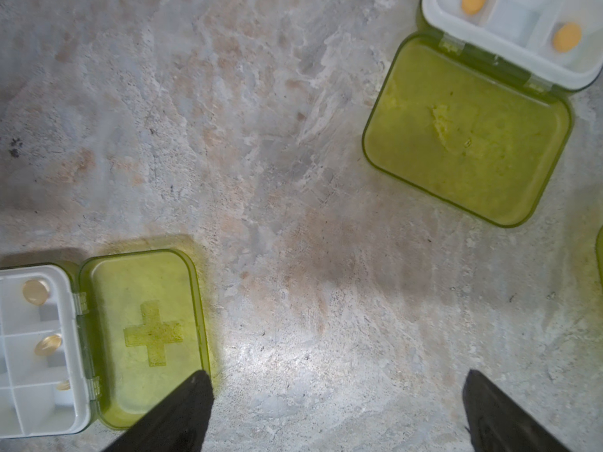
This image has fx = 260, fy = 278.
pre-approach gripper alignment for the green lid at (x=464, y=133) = Right 7 cm, then up 7 cm
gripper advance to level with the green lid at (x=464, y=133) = 10 cm
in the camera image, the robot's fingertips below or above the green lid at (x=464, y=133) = Below
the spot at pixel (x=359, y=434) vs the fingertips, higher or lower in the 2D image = Lower
